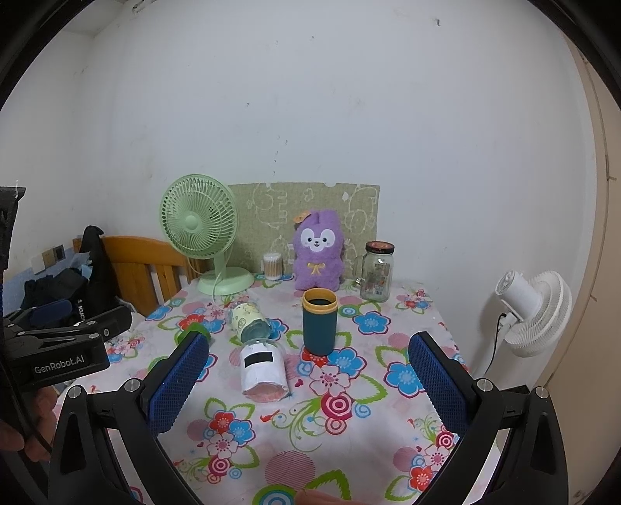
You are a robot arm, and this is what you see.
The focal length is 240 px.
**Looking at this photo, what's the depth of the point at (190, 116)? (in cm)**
61.9 centimetres

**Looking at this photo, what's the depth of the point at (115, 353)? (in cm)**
35.3 centimetres

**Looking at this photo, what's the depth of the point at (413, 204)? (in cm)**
63.5 centimetres

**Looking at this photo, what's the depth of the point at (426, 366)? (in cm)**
8.9 centimetres

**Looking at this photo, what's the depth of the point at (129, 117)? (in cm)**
62.6 centimetres

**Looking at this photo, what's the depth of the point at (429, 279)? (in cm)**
70.0 centimetres

